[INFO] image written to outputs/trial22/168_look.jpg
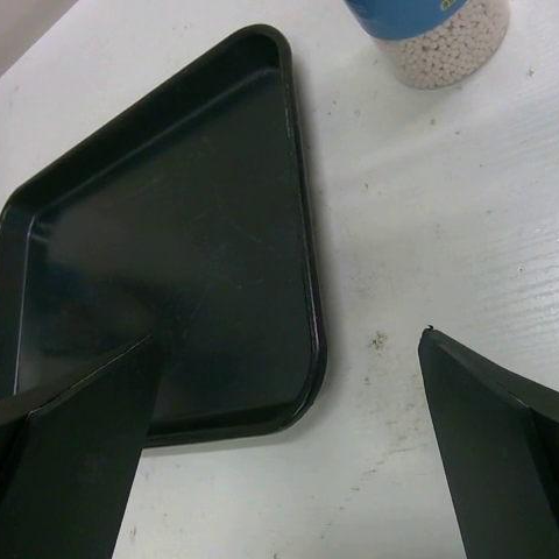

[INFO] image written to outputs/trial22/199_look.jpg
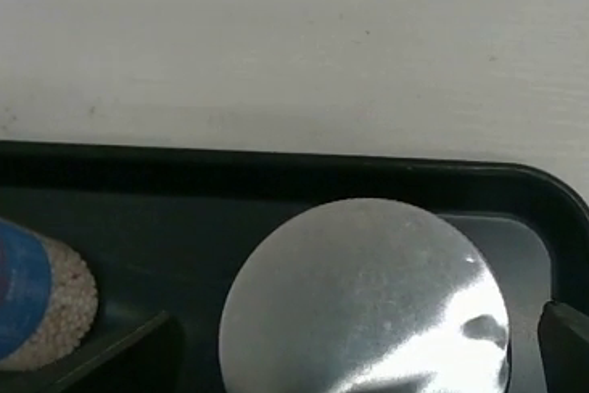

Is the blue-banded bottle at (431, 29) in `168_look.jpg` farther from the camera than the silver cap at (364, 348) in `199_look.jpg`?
Yes

